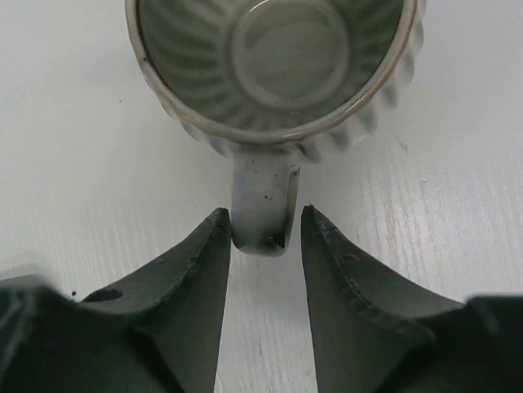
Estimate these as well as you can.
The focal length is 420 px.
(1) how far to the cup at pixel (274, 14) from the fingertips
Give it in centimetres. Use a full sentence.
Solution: The straight-line distance between the gripper tips and the cup at pixel (274, 14) is 8.2 cm.
